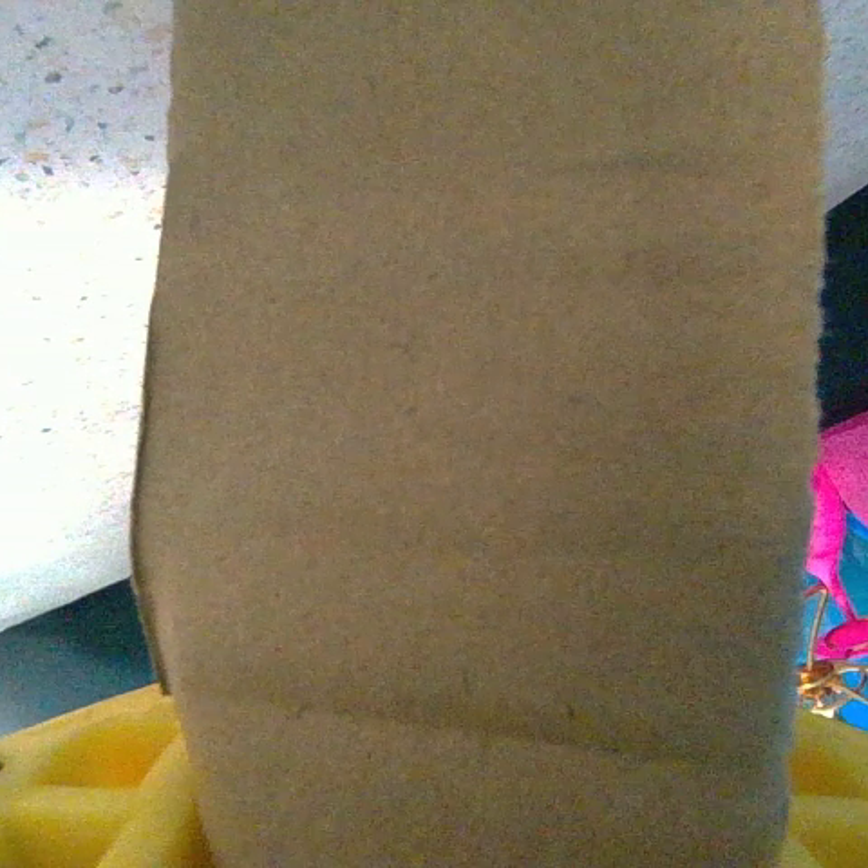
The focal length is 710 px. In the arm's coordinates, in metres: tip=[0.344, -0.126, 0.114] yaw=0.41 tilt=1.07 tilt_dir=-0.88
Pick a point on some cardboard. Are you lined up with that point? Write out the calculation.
Cardboard: at (480, 447)
Going straight down, the gripper lands at: (138, 29)
Gap right in the picture ≈ 0.016 m
Gap up in the picture ≈ 0.041 m (as if seen from straight overhead; perspective puts the point's pixel below the landing spot)
Picture right, in the arm's axes = (cos(yaw), sin(yaw)) = (cos(0.41), sin(0.41)) = (0.917, 0.399)
Picture up, in the arm's axes = (-sin(yaw), cos(yaw)) = (-0.399, 0.917)
Move = gap right * picture right + gap up * picture up = 0.016 * (0.917, 0.399) + 0.041 * (-0.399, 0.917) = (-0.002, 0.044) m
Target = tip + move = (0.344, -0.126) + (-0.002, 0.044) = (0.342, -0.082) m
Distance to move = sqrt((-0.002)^2 + 0.044^2) = 0.044 m
Lined up (within 0.02 m)? 0.044 >= 0.02, so no
